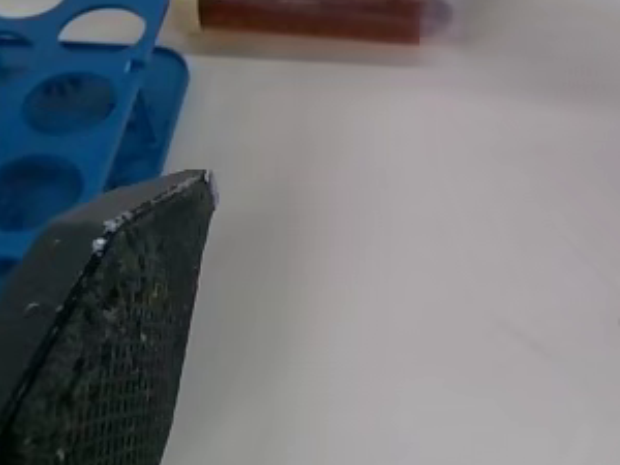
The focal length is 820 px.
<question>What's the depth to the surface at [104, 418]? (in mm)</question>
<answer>74mm</answer>
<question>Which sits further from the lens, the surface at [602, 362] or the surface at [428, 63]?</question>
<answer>The surface at [428, 63]</answer>
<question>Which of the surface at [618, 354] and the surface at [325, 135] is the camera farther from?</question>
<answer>The surface at [325, 135]</answer>
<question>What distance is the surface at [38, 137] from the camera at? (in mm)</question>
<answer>253mm</answer>
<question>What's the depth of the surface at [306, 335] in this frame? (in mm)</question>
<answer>260mm</answer>
